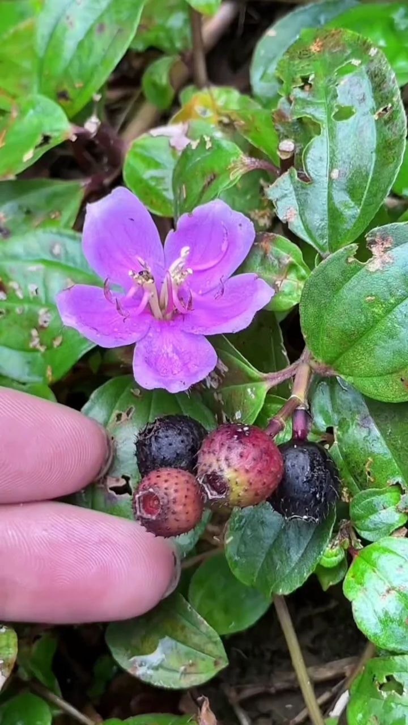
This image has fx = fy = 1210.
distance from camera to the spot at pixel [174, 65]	22cm
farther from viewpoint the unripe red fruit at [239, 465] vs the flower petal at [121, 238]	the flower petal
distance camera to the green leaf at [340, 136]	18cm
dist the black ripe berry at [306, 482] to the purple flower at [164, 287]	4cm
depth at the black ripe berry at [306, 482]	16cm
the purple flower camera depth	18cm
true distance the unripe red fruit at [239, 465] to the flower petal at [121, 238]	5cm
